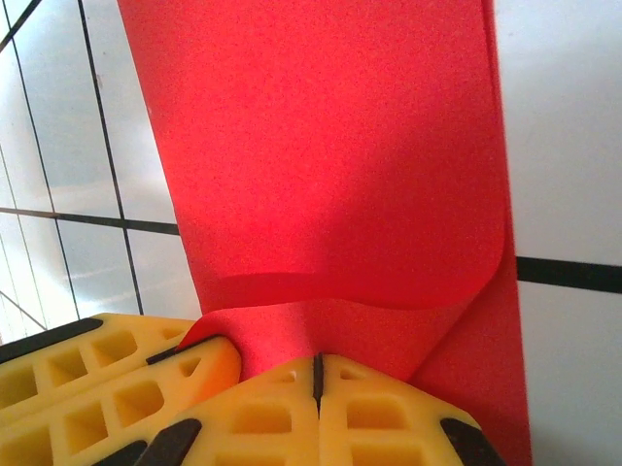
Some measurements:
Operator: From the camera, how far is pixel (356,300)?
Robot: ~3.3 in.
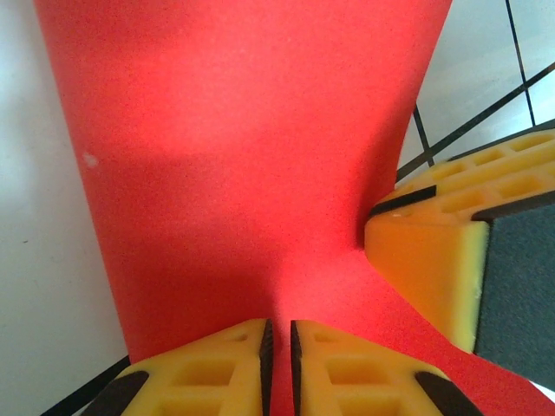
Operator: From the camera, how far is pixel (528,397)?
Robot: ~6.2 in.
